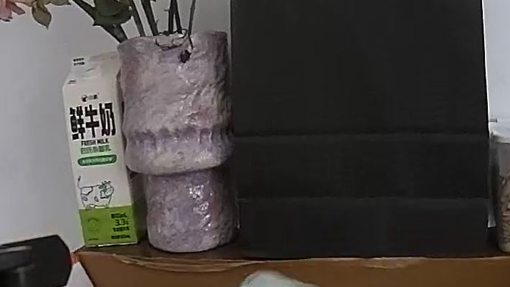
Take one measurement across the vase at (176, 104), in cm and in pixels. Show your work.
Actual size ≈ 14.5 cm
Opposite edges: (172, 36), (181, 173)
Size in the image = √((181 − 172)² + (173 − 36)²) = 137 px
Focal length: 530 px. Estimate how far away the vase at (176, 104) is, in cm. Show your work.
Distance from the camera = focal length × actual size ÷ size in the image = 530 × 14.5 ÷ 137 = 56.1 cm
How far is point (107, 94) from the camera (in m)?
0.587
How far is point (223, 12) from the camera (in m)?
0.620
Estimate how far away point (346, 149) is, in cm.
52.5
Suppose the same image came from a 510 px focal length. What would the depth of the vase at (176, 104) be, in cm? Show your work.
Distance from the camera = focal length × actual size ÷ size in the image = 510 × 14.5 ÷ 137 = 54.0 cm
